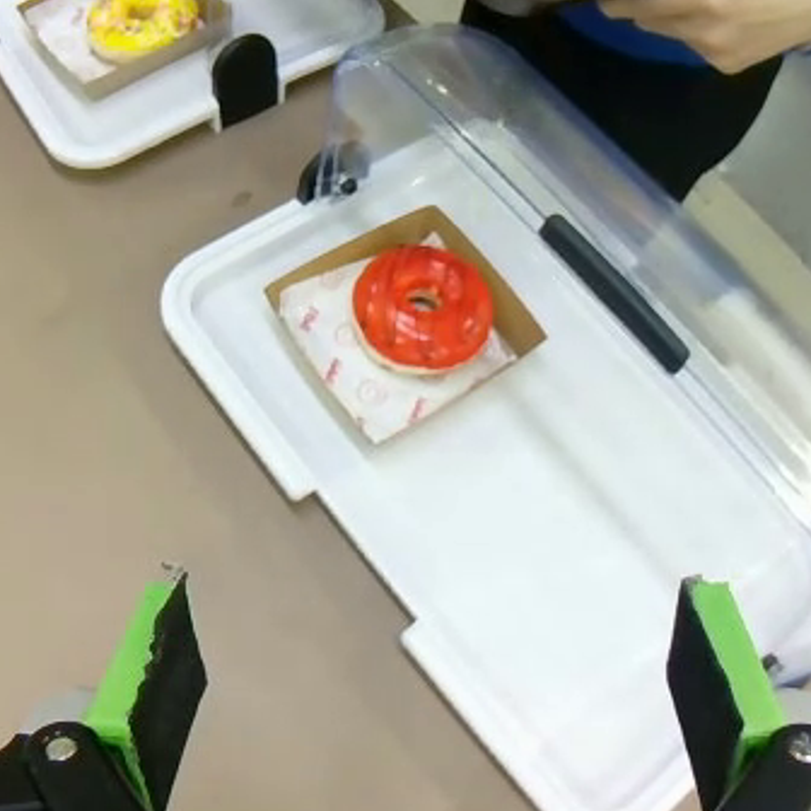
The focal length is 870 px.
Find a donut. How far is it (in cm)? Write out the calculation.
Location: (423, 310)
Edges: (353, 310), (493, 310)
Size in pixels = 493 - 353 = 140 px
True size ≈ 9.1 cm
Depth = focal length × true size / size in pixels = 870 × 9.1 / 140 = 56.5 cm
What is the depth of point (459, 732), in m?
0.476
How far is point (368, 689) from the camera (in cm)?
48.1
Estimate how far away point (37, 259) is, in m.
0.578
